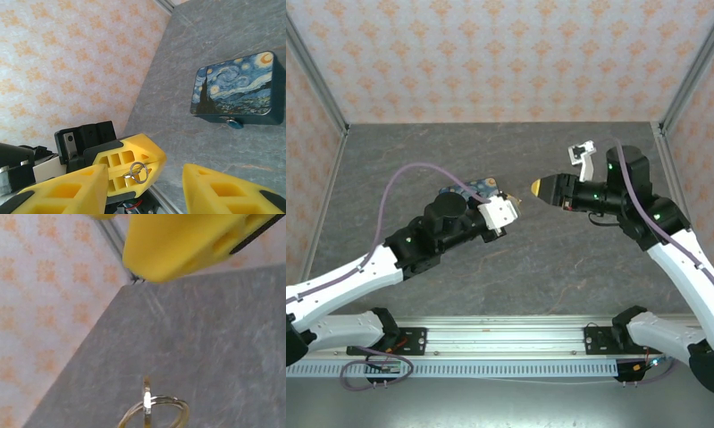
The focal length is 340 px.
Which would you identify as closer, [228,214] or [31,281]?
[228,214]

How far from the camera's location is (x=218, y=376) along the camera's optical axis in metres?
0.494

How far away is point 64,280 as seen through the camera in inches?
29.71

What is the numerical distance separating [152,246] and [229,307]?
51.5cm

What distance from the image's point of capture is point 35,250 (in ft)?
2.313

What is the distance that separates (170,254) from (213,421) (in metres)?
0.379

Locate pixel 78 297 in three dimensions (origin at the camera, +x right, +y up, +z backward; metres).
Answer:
(-0.149, 0.052, -0.781)

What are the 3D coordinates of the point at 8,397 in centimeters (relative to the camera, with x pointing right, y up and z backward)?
(-25.9, -14.7, -63.4)

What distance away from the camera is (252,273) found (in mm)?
644

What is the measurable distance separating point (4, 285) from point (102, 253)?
276 millimetres

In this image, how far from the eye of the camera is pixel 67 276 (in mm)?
764

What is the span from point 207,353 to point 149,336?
14.4 centimetres

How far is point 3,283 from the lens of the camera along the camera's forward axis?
2.115ft

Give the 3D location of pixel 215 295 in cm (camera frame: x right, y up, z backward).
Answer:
(13.8, 4.8, -64.9)

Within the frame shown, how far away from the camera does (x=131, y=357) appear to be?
24.84 inches

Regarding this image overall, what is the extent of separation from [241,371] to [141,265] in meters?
0.409

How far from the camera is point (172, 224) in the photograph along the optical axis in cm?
10.7

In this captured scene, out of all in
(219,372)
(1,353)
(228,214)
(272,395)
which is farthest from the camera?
(1,353)

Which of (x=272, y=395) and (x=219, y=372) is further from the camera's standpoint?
(x=219, y=372)

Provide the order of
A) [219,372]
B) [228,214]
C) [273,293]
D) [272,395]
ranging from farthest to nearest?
[273,293] → [219,372] → [272,395] → [228,214]

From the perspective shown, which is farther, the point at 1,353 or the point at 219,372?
the point at 1,353

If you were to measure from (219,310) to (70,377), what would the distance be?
0.318 metres

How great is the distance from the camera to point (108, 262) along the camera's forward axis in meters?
0.864
